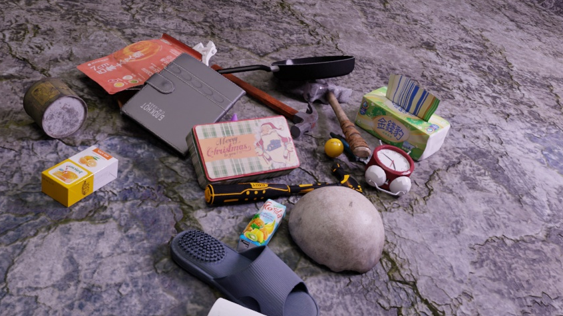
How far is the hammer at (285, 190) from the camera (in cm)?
114.2
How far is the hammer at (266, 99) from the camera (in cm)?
141.0
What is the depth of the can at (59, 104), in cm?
113.0
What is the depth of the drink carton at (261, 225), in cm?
103.6
